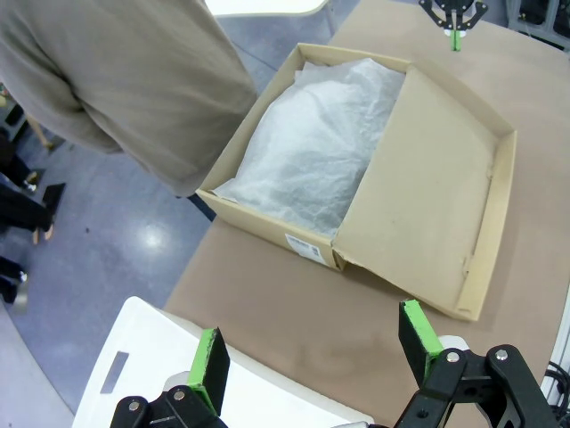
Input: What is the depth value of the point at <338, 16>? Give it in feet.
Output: That's 6.5 ft.
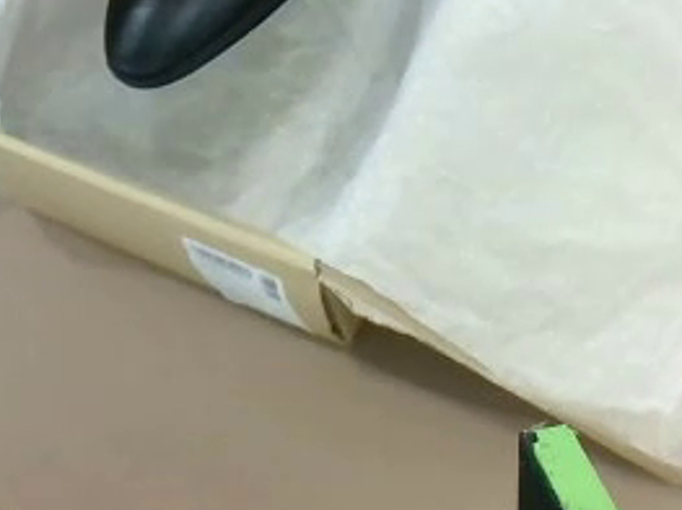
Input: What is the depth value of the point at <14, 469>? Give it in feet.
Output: That's 1.6 ft.
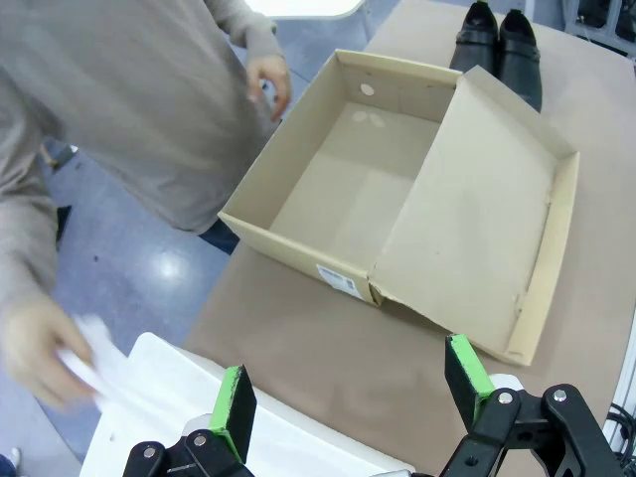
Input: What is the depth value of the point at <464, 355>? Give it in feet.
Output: That's 0.4 ft.
